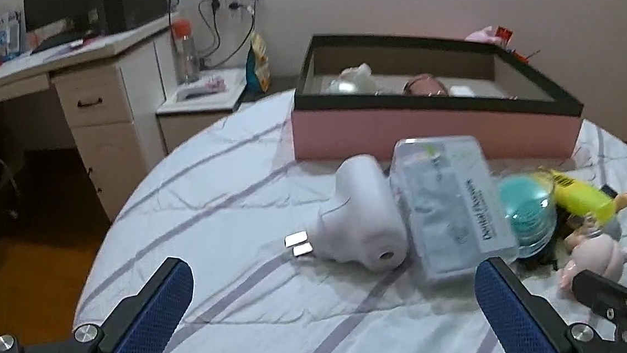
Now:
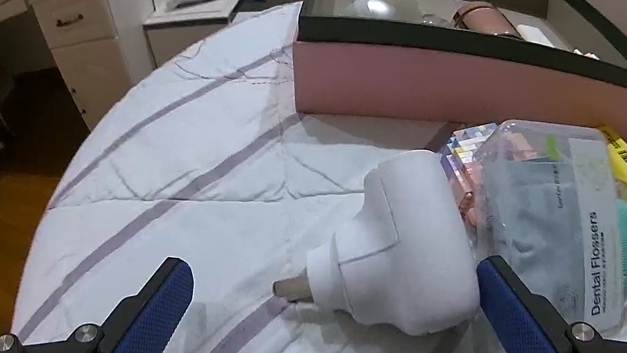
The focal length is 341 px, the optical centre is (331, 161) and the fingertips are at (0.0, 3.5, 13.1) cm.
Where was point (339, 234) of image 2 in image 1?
[322, 206]
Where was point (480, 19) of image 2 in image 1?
[421, 86]
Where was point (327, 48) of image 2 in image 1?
[314, 114]
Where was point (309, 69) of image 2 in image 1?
[304, 128]
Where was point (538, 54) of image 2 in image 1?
[461, 103]
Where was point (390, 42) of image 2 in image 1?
[356, 107]
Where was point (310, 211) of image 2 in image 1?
[306, 210]
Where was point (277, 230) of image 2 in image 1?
[285, 221]
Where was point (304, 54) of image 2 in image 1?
[299, 119]
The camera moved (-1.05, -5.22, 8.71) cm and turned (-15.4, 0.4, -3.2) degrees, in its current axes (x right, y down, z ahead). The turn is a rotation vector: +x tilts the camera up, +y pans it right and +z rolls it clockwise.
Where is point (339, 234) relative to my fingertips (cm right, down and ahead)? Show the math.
Same point in image 1: (322, 206)
Lens distortion: small
Without the rotation = (322, 206) rotated by (15.4, -0.4, 3.2) degrees = (320, 113)
Shift in y = 113 - 234 = -121 px
Pixels from centre = 113 - 161 = -48 px
Depth = (focal length · move down - pixels from centre · move ahead) / shift = (341 · (-5.22) - (-48) · 8.71) / (-121) = (-1780.02 - (-418.08)) / (-121) = -1361.94 / (-121) = 11.3 cm
Right of the camera = (x - centre x) · depth / focal length = (339 - 331) · 11.3 / 341 = 0.3 cm
Down from the camera = (y - centre y) · depth / focal length = (234 - 161) · 11.3 / 341 = 2.4 cm
Offset = (right, down, depth) - fingertips = (0.3, 2.4, 11.3) - (0.0, 3.5, 13.1) = (0.3, -1.1, -1.8) cm
If I closed now, would that point be between the fingertips? maybe
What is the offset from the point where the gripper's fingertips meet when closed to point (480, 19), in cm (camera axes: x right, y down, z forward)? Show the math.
Same point in image 1: (421, 86)
Lens distortion: too large to triangulate
Depth ≈ 19.8 cm
Right of the camera ≈ 10.0 cm
Down from the camera ≈ -9.5 cm
Offset = (right, down, depth) - fingertips = (10.0, -9.5, 19.8) - (0.0, 3.5, 13.1) = (10.0, -13.0, 6.7) cm
If I closed now, would that point be between the fingertips? no
